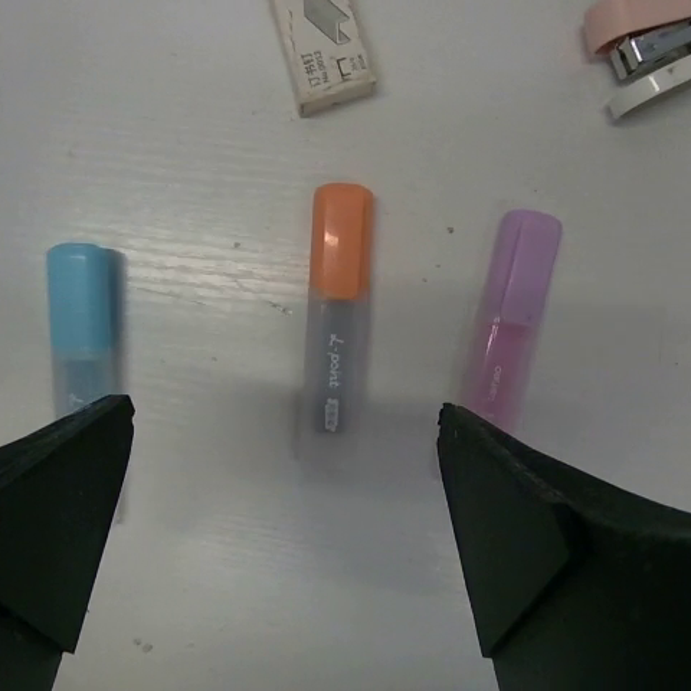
Is the small white staple box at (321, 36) sitting left or right of the fingertips?

right

Tell me whether the blue marker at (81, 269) sits left of the fingers. Reply YES or NO.

YES

Say whether the arm needs to shift left or right to align with the pink stapler.

right

gripper pushed 70 millimetres where it points... still short of the small white staple box? Reply YES or NO.

YES

